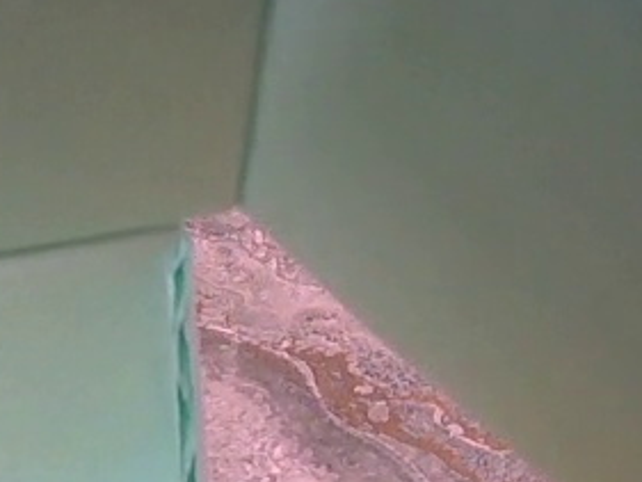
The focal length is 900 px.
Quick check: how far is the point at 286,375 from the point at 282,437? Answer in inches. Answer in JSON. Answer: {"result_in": 0.7}
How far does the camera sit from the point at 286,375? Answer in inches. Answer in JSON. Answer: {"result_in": 8.4}
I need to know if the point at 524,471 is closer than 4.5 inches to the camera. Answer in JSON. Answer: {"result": false}
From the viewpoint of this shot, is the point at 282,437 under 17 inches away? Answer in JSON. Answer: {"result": true}
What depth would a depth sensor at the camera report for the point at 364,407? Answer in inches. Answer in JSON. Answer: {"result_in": 8.2}
